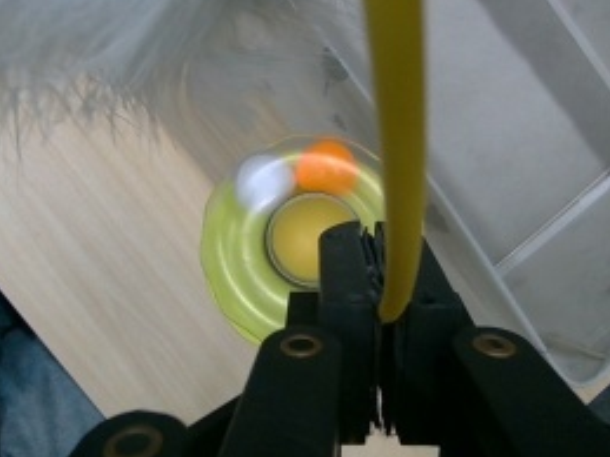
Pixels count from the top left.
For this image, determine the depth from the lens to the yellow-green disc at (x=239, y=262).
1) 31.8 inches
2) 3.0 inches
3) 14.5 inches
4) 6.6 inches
4
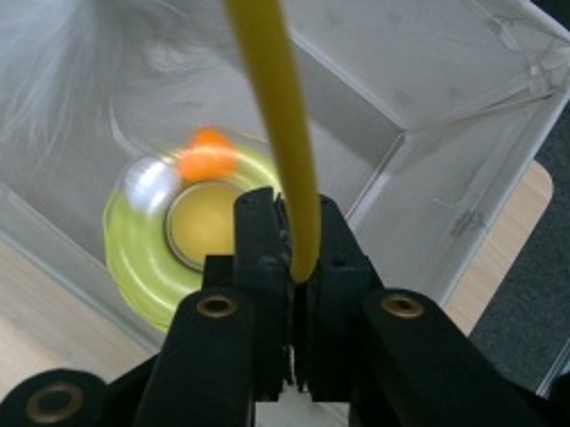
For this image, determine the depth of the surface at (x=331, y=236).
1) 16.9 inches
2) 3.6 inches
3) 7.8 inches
2
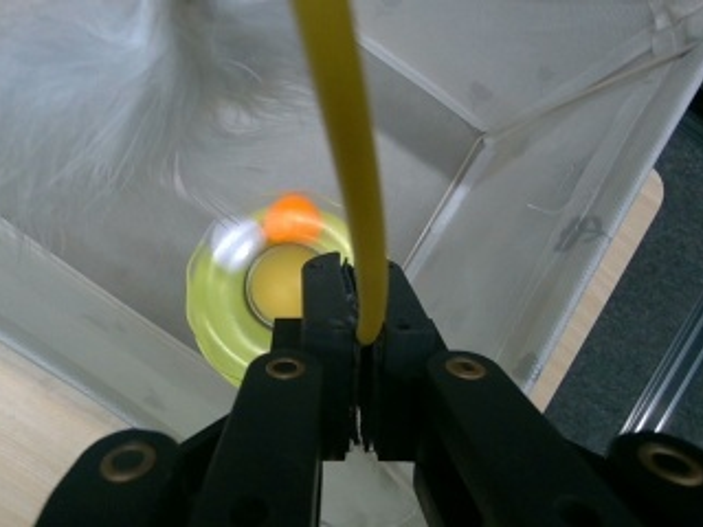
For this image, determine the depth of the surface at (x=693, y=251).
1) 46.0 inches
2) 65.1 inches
1
